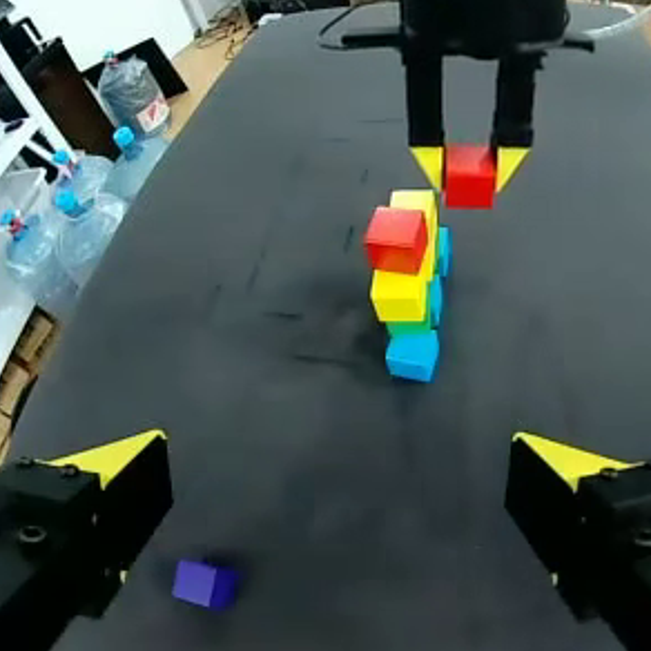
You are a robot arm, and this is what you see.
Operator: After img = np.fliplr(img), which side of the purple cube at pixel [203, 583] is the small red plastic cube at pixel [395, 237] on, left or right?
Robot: Left
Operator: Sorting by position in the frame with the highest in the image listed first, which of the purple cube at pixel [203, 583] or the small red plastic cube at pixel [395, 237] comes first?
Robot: The small red plastic cube
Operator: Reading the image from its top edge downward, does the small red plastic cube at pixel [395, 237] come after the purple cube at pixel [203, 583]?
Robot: No
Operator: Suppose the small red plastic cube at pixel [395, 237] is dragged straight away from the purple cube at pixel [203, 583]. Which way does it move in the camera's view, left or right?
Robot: Right
